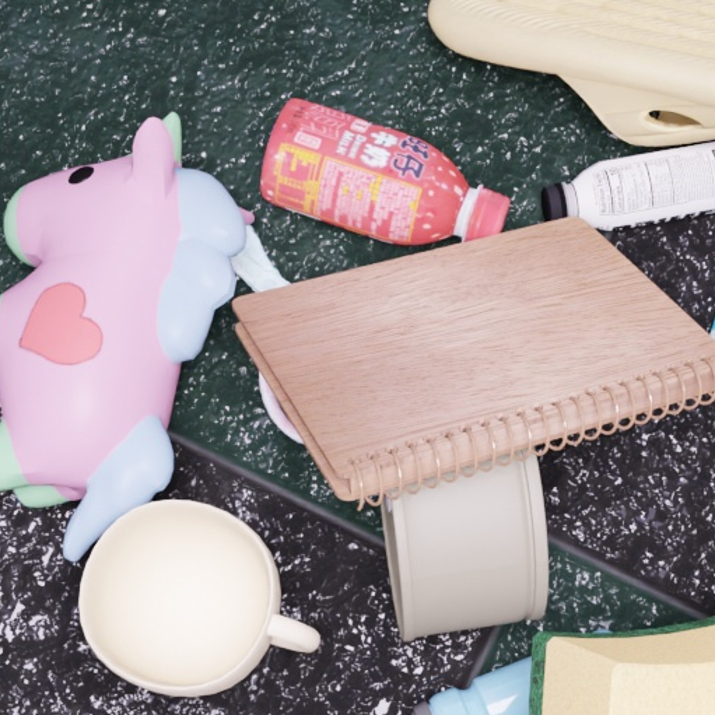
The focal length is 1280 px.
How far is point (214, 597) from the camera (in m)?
0.626
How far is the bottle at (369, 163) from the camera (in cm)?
73.6
